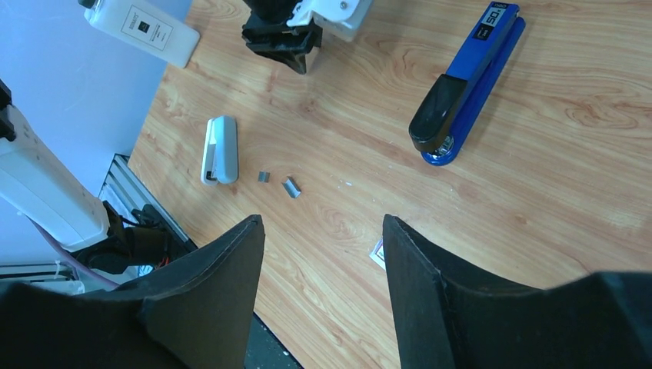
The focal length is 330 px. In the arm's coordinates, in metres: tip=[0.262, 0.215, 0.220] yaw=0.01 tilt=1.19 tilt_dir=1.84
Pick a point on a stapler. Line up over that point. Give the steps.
Stapler: pixel (442, 122)
Where the gripper would land: (438, 242)
Offset right in the picture ≈ 0.029 m
Offset up in the picture ≈ 0.095 m
Picture right, in the arm's axes = (cos(yaw), sin(yaw)) = (cos(0.01), sin(0.01)) = (1.000, 0.010)
Picture up, in the arm's axes = (-sin(yaw), cos(yaw)) = (-0.010, 1.000)
Move = offset right · picture right + offset up · picture up = 0.029 · (1.000, 0.010) + 0.095 · (-0.010, 1.000) = (0.028, 0.095) m
Goal = tip + move = (0.262, 0.215) + (0.028, 0.095) = (0.290, 0.310) m
Length of the move = √(0.028² + 0.095²) = 0.099 m
Lined up to begin with (within 0.02 m)? 0.099 ≥ 0.02, so no
